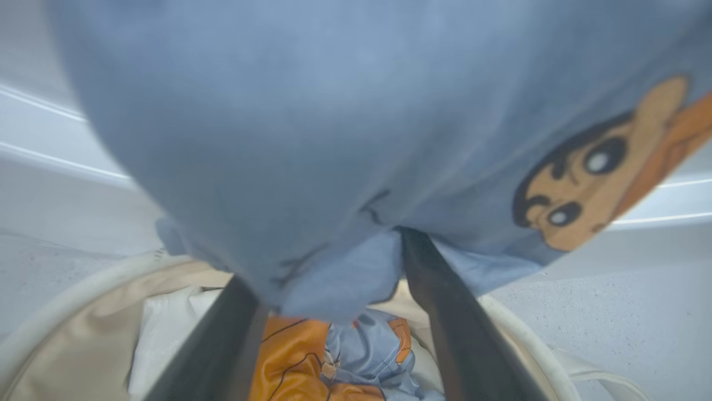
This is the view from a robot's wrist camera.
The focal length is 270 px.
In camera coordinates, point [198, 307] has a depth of 19.0 cm.
